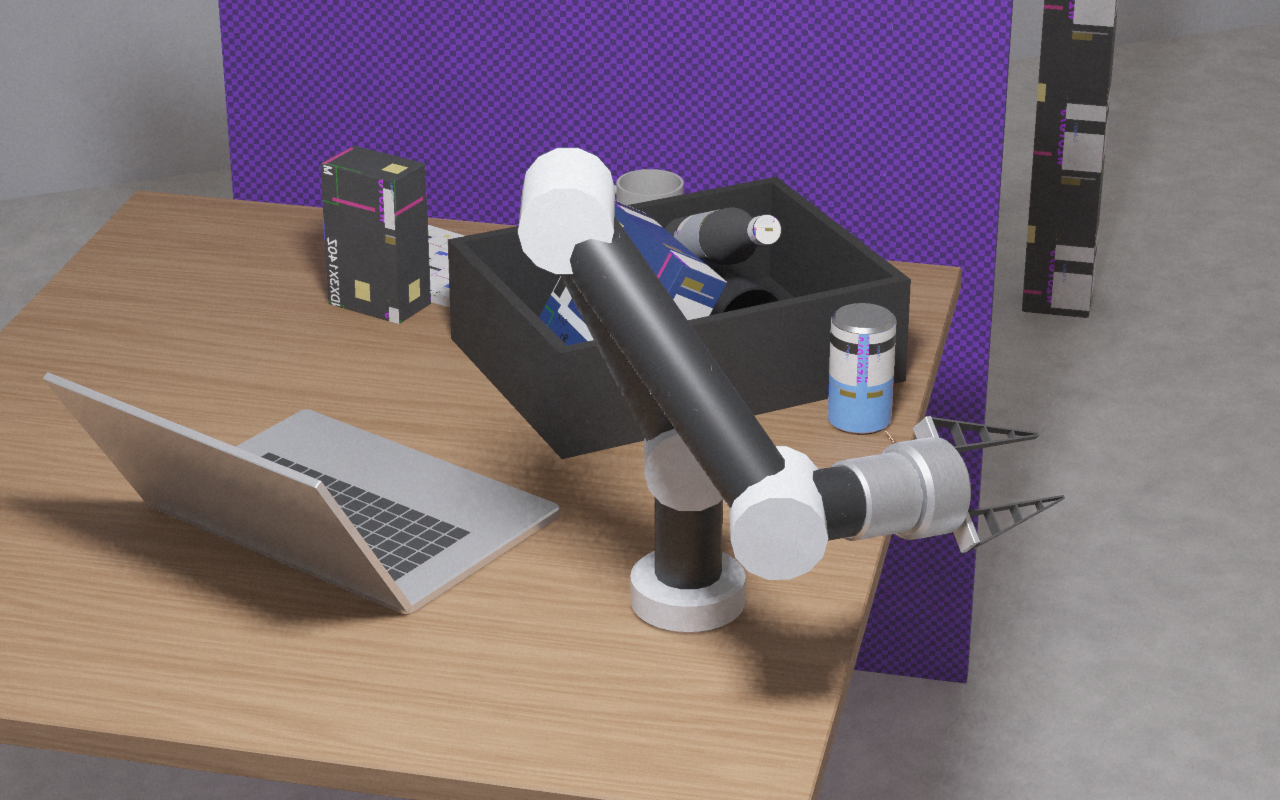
Between the laptop at (x=294, y=513) and the bottle at (x=724, y=235), the one closer to the camera is the laptop.
Between point (x=198, y=483) and the box at (x=376, y=233), the one more in the foreground is point (x=198, y=483).
When point (x=1274, y=95) and the can at (x=861, y=368) are compared by camera distance, the farther is point (x=1274, y=95).
In the real scene, the can at (x=861, y=368) and the laptop at (x=294, y=513) are separated by 2.1 ft, point to point.
distance from point (x=977, y=691) to the bottle at (x=724, y=235) is roughly 3.8 ft
Point (x=170, y=462) lies at roughly 8.3 ft from the camera.
The distance between the camera and point (x=1224, y=426) comes out to 14.8 ft.
From where the picture was taken, point (x=299, y=417) is about 9.2 ft away.
